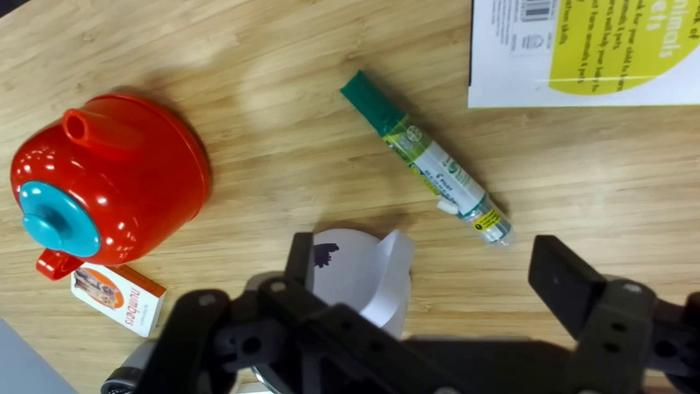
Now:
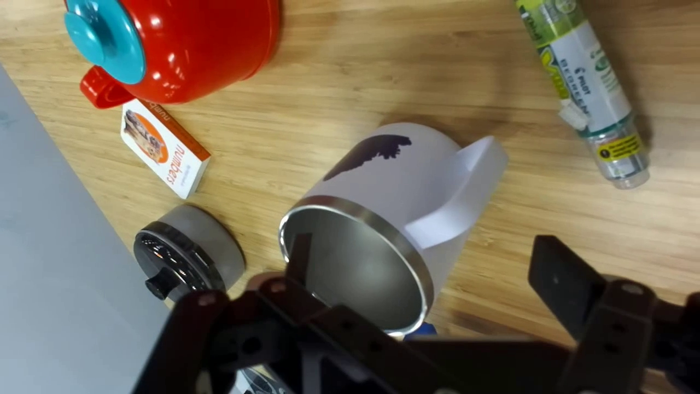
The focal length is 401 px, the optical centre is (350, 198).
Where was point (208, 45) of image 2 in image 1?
[153, 209]
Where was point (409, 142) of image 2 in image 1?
[337, 247]
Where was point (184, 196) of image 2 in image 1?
[145, 333]
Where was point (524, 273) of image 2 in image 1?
[463, 327]
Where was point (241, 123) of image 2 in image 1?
[191, 256]
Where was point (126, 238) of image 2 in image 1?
[87, 391]
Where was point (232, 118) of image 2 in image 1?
[181, 253]
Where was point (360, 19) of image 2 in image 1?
[274, 160]
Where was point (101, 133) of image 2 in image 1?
[48, 292]
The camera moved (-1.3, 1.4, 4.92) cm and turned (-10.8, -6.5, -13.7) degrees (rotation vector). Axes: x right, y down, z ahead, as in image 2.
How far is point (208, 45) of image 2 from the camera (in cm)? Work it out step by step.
In image 1: (153, 209)
Lens distortion: small
Without the rotation = (153, 209) rotated by (10.8, 6.5, 13.7) degrees = (214, 94)
Shift in y = 94 - 45 = 49 px
Pixels from centre = 94 - 198 = -104 px
Depth = (focal length * move down - pixels from centre * move ahead) / shift = (401 * 1.4 - (-104) * 4.92) / 49 = (561.4 - (-511.68)) / 49 = 1073.08 / 49 = 21.9 cm
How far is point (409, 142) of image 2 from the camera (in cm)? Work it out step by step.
In image 1: (337, 247)
Lens distortion: small
Without the rotation = (337, 247) rotated by (10.8, 6.5, 13.7) degrees = (380, 173)
Shift in y = 173 - 142 = 31 px
Pixels from centre = 173 - 198 = -25 px
Depth = (focal length * move down - pixels from centre * move ahead) / shift = (401 * 1.4 - (-25) * 4.92) / 31 = (561.4 - (-123)) / 31 = 684.4 / 31 = 22.1 cm
